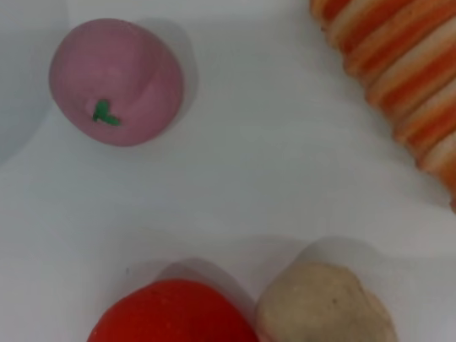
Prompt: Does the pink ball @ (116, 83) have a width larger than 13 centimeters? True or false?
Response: False.

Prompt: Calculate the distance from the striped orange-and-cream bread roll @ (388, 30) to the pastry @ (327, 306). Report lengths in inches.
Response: Around 4.3 inches.

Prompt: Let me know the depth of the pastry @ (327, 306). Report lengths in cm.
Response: The camera is 19.5 centimeters from the pastry @ (327, 306).

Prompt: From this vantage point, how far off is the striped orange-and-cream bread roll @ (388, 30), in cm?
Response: That's 19.9 centimeters.

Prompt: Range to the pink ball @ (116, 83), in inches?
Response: Roughly 9.2 inches from the viewpoint.

